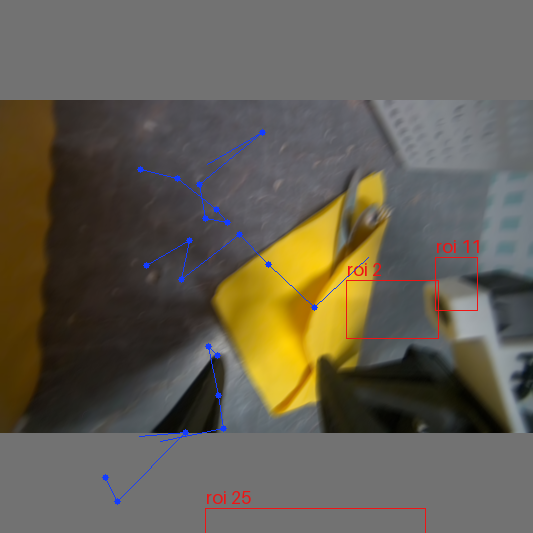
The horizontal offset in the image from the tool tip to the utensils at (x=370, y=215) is 3.8 inches right.
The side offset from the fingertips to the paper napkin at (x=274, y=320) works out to 0.2 inches right.
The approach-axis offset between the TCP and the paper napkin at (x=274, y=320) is 1.6 inches.
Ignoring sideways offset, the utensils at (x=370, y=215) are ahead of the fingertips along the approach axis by 4.4 inches.
